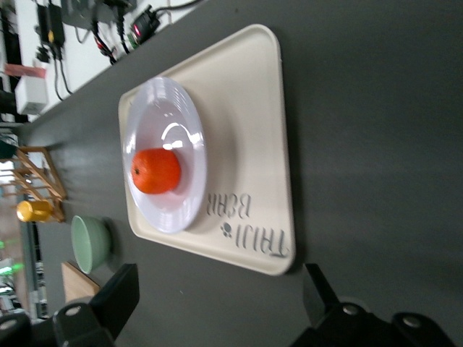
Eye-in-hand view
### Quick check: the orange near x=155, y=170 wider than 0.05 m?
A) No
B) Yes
B) Yes

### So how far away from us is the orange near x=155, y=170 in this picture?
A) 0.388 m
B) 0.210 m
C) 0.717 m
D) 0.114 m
A) 0.388 m

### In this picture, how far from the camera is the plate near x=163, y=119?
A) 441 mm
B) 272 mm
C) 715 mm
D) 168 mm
A) 441 mm

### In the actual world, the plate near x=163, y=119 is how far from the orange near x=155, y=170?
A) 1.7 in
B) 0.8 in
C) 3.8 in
C) 3.8 in

